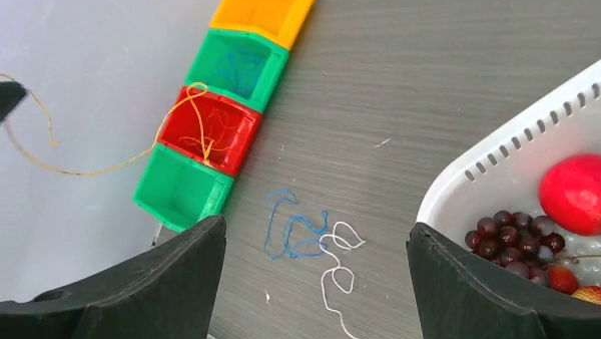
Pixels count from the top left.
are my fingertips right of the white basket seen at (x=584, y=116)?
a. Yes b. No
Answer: b. No
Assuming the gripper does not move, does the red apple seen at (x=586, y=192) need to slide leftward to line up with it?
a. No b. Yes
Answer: b. Yes
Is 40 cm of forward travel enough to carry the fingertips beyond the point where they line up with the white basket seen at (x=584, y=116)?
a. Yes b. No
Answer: a. Yes
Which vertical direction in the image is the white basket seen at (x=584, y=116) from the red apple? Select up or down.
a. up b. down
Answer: a. up
